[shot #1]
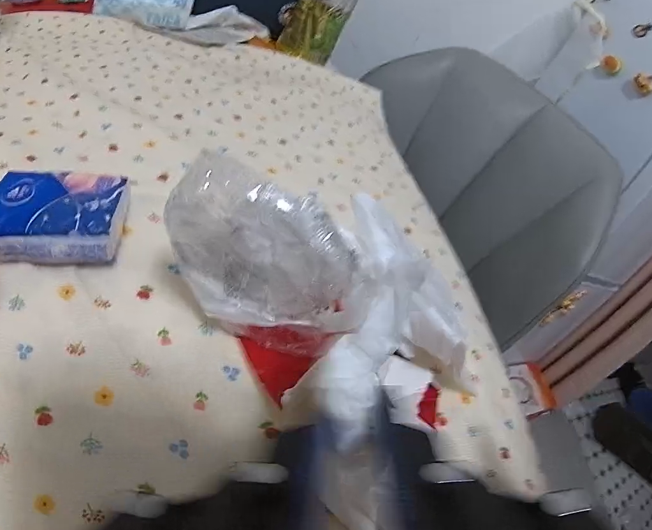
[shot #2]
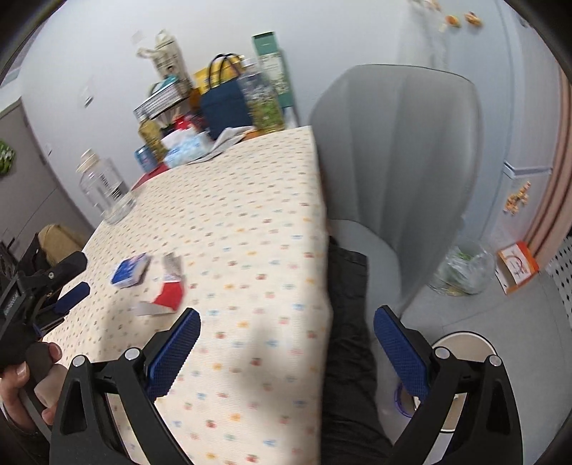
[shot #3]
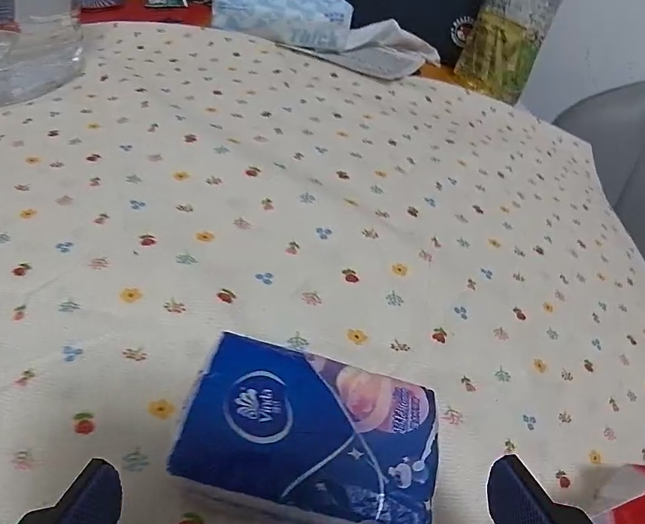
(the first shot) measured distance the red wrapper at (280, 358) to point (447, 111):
580 millimeters
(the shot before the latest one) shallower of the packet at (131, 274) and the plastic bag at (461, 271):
the packet
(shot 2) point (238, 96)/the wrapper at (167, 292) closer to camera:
the wrapper at (167, 292)
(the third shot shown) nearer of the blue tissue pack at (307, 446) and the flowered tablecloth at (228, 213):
the blue tissue pack
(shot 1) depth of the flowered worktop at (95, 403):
119 millimeters
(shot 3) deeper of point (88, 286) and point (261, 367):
point (88, 286)
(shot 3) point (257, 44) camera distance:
405 millimeters
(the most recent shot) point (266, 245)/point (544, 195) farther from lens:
point (544, 195)
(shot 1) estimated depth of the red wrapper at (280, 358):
168 millimeters
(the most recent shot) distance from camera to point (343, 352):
172 millimeters
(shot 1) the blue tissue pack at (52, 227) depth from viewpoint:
136 millimeters
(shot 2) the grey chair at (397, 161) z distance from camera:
436 millimeters
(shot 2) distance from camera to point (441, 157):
294 millimeters
